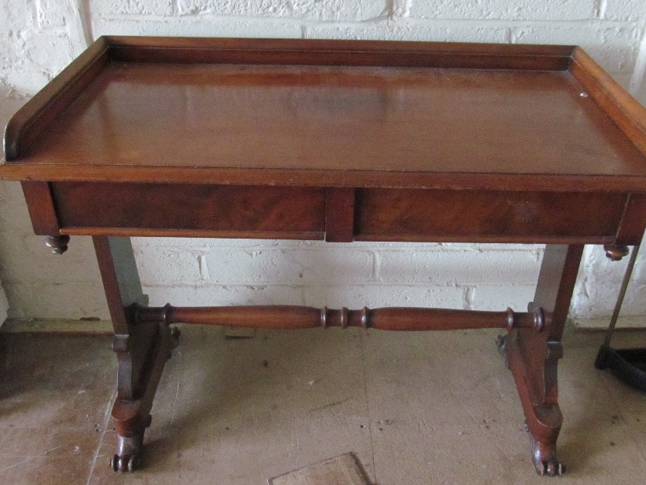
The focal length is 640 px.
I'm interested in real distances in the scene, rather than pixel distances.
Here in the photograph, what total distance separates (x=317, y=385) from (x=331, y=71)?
0.92m

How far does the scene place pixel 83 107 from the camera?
4.29 feet

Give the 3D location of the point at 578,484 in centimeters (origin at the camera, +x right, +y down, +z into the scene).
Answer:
(65, 62, 160)

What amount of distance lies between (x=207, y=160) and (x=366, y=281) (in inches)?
39.4

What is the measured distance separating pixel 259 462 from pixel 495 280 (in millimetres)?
913

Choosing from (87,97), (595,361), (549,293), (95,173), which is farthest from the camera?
(595,361)

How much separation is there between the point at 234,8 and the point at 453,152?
75cm

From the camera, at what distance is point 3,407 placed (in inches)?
72.3

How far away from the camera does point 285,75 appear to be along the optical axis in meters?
1.49

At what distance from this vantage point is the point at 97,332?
209 centimetres

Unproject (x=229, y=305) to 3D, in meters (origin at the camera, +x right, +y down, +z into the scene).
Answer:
(-0.28, 0.19, 1.91)

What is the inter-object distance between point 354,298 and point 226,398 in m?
0.51

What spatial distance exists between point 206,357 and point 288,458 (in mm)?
478

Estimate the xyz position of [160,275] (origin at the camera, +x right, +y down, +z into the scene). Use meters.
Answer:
(-0.51, 0.10, 2.01)

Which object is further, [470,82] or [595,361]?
[595,361]

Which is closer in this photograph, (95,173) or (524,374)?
(95,173)

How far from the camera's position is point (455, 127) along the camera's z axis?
125cm

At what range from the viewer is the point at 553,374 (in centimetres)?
167

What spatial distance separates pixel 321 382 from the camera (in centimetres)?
191

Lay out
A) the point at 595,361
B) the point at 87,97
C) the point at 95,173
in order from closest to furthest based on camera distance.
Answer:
the point at 95,173 → the point at 87,97 → the point at 595,361

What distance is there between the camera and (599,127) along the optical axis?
1252 mm

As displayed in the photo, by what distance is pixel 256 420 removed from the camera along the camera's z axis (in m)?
1.78

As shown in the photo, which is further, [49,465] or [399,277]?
[399,277]
